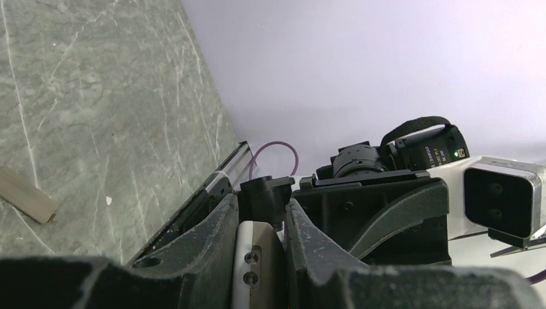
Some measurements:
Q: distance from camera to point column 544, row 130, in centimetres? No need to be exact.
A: 68 centimetres.
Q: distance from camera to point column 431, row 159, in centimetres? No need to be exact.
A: 27 centimetres.
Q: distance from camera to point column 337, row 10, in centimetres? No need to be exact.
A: 67 centimetres.
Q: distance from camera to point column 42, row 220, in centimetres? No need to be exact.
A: 29 centimetres.
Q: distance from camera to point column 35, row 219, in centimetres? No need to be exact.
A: 28 centimetres.
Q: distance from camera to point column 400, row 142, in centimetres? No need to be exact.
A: 29 centimetres.
